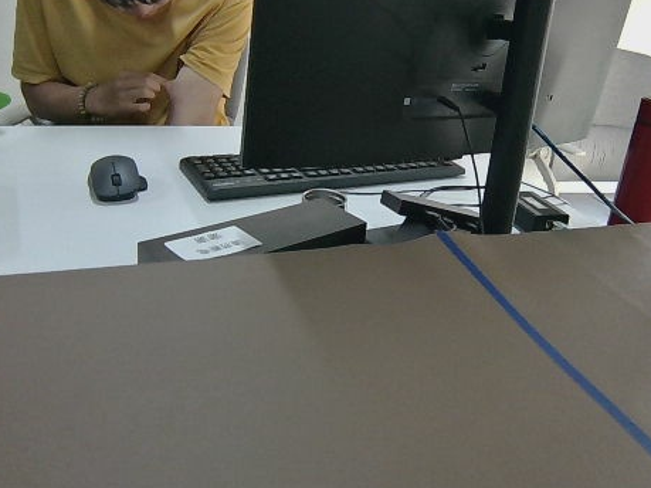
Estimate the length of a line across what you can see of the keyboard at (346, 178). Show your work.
True span ≈ 35.0 cm
Edge pixels: (187, 178), (448, 178)
Span in pixels = 448 − 187 = 261 px
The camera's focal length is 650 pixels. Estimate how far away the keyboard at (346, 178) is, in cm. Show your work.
Depth = focal length × true span / span in pixels = 650 × 35.0 / 261 = 87.2 cm
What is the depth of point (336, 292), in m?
0.472
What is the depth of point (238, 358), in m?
0.398
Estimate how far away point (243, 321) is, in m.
0.427
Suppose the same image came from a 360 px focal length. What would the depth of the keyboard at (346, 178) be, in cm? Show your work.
Depth = focal length × true span / span in pixels = 360 × 35.0 / 261 = 48.3 cm
